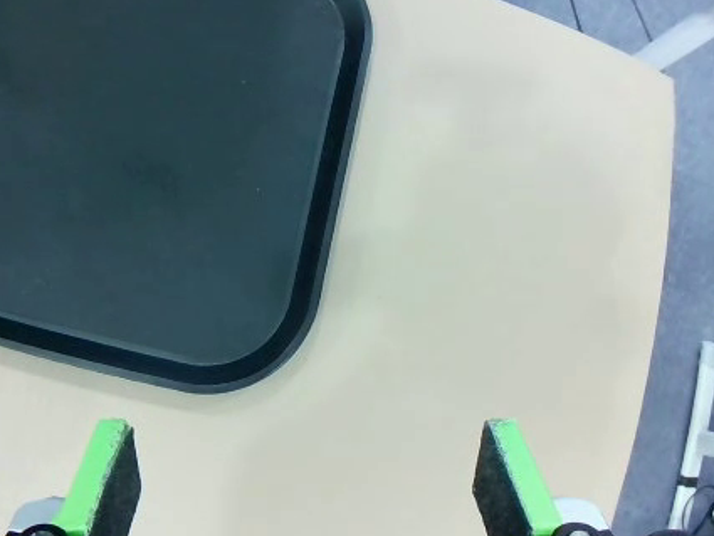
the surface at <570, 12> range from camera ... 141.0 cm
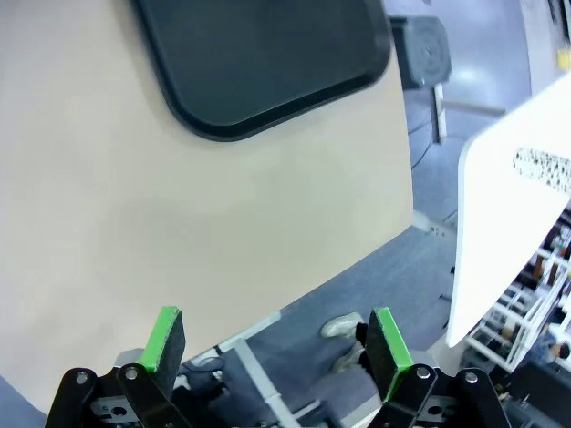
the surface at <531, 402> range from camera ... 282.2 cm
